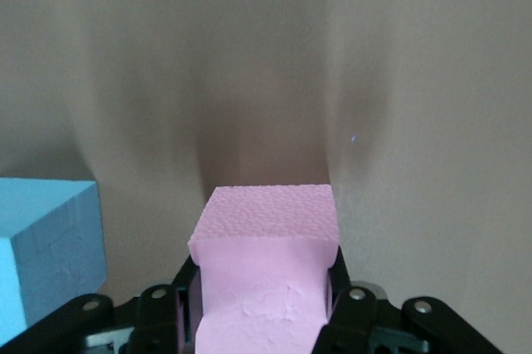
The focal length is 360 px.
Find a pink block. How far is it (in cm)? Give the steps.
Pixel: (263, 245)
Edges: (201, 271), (326, 271)
Apparent size = 326 - 201 = 125 px
Actual size ≈ 4.8 cm
Distance = focal length * actual size / apparent size = 360 * 4.8 / 125 = 13.8 cm
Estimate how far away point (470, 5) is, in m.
0.16
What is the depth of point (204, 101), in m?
0.18
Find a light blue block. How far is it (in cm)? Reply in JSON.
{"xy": [48, 245], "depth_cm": 15.3}
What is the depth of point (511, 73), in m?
0.17
